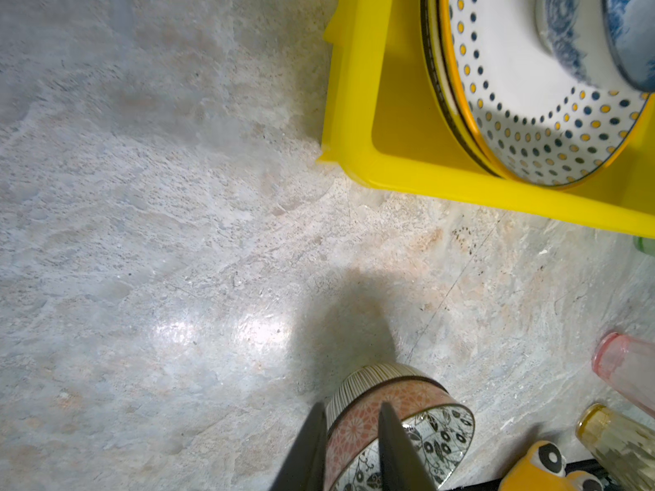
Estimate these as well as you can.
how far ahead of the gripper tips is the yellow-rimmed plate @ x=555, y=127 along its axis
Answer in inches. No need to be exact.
7 inches.
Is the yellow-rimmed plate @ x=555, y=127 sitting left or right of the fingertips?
Right.
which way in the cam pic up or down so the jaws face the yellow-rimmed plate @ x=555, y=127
Up.
